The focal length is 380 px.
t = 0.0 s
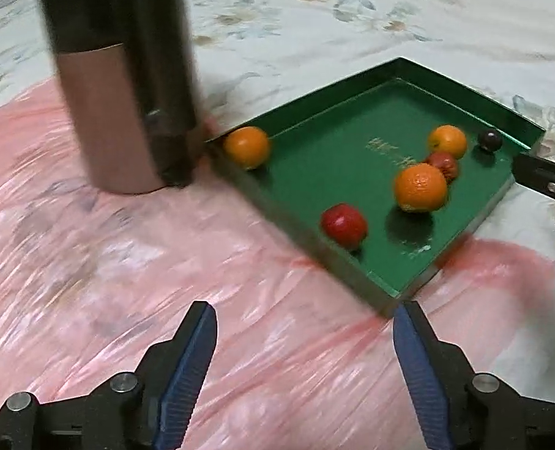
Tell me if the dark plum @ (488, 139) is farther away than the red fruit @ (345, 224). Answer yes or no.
yes
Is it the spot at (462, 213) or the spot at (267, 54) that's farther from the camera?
spot at (267, 54)
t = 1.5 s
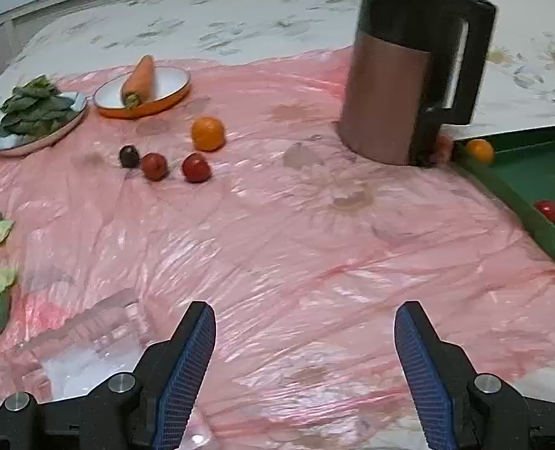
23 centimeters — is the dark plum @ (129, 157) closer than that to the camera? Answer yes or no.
no
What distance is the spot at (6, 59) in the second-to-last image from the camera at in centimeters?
60.5
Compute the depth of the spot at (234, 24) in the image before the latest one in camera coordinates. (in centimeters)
57.6
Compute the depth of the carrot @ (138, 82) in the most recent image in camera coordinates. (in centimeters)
53.0
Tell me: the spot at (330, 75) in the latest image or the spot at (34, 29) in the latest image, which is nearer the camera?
spot at (330, 75) in the latest image
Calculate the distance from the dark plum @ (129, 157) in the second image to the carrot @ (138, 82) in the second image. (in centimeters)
17.5
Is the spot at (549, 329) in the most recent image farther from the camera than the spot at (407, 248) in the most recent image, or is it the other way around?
spot at (407, 248) in the most recent image
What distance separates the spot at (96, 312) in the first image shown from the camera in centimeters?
25.2
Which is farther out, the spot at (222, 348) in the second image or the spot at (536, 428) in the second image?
spot at (222, 348) in the second image
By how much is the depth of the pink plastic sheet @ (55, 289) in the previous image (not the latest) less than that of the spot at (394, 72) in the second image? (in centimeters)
12.2
